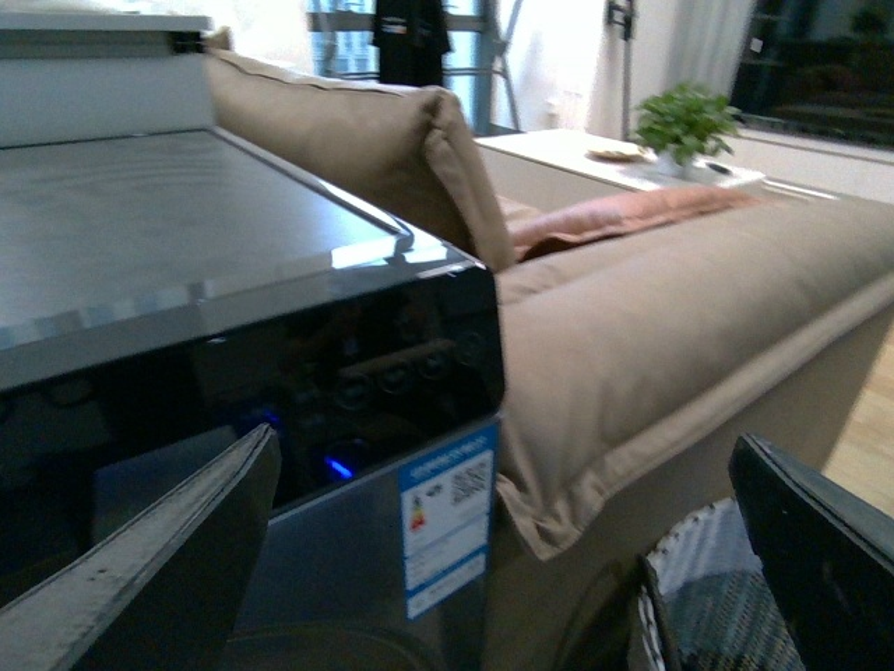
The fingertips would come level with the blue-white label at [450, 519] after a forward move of 6.7 inches.
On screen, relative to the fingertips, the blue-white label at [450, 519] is lower.
